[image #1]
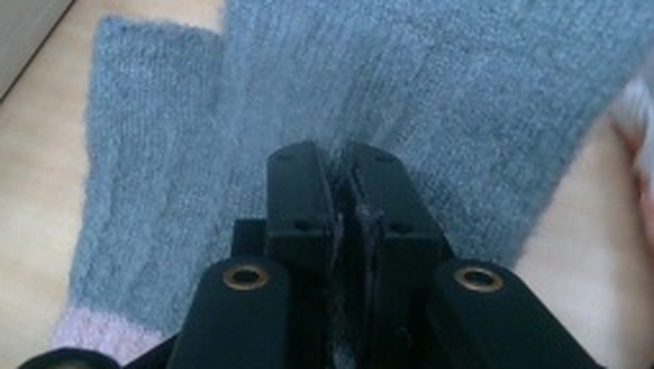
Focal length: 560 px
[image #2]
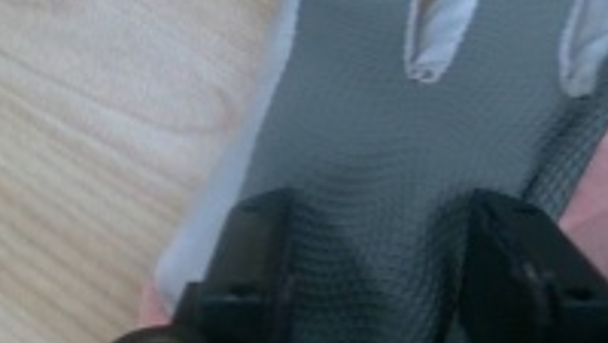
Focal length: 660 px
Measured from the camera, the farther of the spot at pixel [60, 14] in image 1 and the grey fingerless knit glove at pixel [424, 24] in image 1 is the spot at pixel [60, 14] in image 1.
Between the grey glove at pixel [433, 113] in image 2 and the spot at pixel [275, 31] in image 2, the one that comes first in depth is the grey glove at pixel [433, 113] in image 2.
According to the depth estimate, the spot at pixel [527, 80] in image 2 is 0.112 metres from the camera.
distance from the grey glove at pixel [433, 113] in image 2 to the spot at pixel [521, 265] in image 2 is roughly 0.035 metres
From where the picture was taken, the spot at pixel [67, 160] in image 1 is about 0.250 metres away.
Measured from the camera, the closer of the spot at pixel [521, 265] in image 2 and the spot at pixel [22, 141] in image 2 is the spot at pixel [521, 265] in image 2.
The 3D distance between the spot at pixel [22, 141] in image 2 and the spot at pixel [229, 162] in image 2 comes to 0.043 metres.
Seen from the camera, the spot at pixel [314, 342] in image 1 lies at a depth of 0.080 metres.
